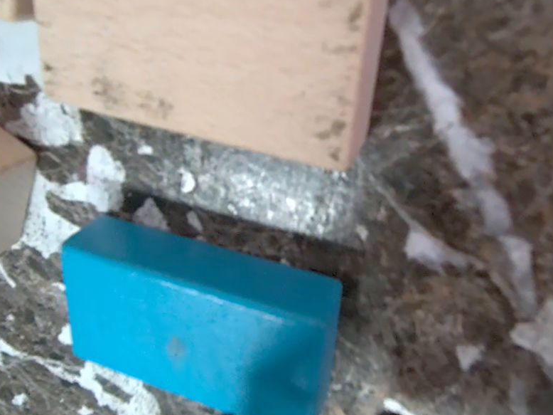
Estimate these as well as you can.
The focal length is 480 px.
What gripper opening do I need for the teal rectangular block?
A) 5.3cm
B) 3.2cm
B) 3.2cm
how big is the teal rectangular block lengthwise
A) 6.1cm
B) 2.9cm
A) 6.1cm
